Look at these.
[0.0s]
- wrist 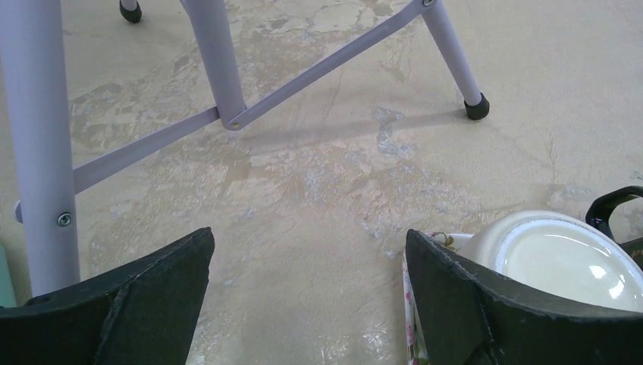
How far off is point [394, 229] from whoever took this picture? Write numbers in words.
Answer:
Two hundred forty-four millimetres.
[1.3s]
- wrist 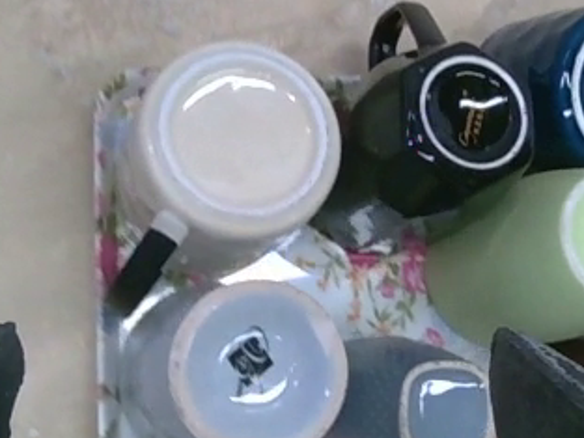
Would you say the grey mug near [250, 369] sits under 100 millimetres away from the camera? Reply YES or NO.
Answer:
NO.
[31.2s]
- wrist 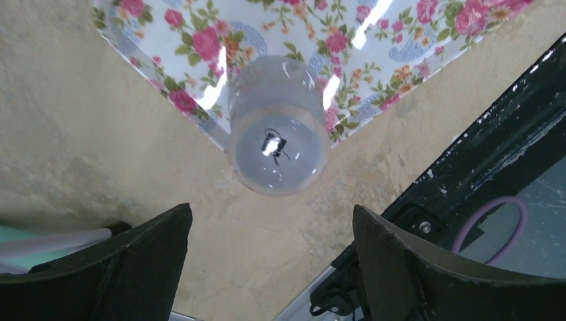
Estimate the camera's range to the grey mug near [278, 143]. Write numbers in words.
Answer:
One hundred eighty millimetres.
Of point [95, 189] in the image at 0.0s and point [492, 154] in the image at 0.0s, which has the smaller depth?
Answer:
Point [95, 189] in the image at 0.0s.
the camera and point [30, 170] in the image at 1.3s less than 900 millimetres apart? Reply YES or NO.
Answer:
YES.
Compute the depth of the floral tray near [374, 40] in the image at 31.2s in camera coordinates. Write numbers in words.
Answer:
Two hundred forty millimetres.
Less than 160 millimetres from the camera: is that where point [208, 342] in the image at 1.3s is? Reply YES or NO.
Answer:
NO.
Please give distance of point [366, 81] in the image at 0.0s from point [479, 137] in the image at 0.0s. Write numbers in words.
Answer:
One hundred nineteen millimetres.
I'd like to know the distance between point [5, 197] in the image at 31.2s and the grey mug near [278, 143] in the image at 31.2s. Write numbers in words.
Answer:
Three hundred nineteen millimetres.
